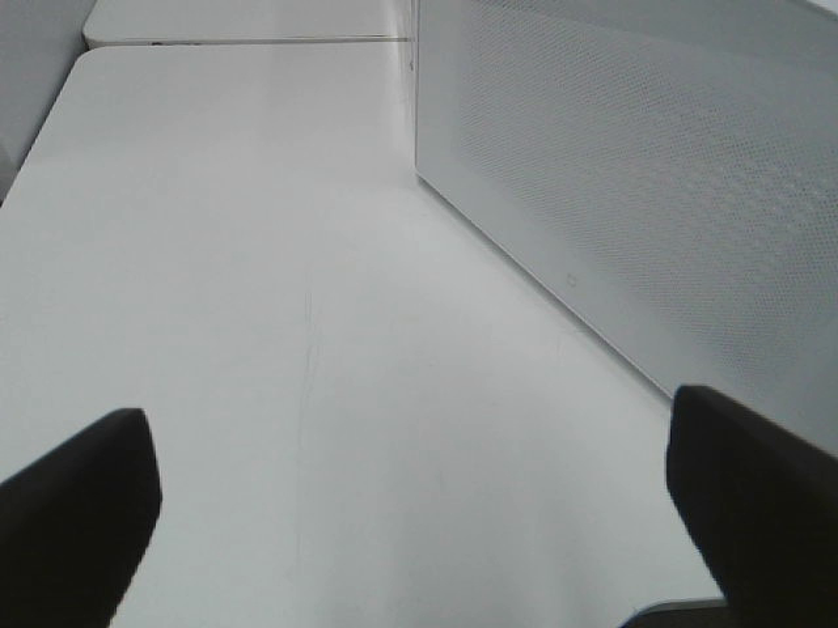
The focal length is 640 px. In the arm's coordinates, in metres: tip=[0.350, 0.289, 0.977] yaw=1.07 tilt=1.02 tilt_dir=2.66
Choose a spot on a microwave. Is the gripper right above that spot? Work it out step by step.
Microwave: at (629, 172)
Where the gripper would land: below the image
Error right in the image: about 0.117 m
Error up in the image: about 0.223 m
Image right, in the arm's axes = (cos(yaw), sin(yaw)) = (cos(1.07), sin(1.07)) = (0.480, 0.877)
Image up, in the arm's axes = (-sin(yaw), cos(yaw)) = (-0.877, 0.480)
Move = error right * image right + error up * image up = 0.117 * (0.480, 0.877) + 0.223 * (-0.877, 0.480) = (-0.139, 0.210) m
New position = tip + move = (0.350, 0.289) + (-0.139, 0.210) = (0.211, 0.499) m
Distance to move = sqrt((-0.139)^2 + 0.210^2) = 0.252 m
Lined up (within 0.02 m)? 0.252 >= 0.02, so no
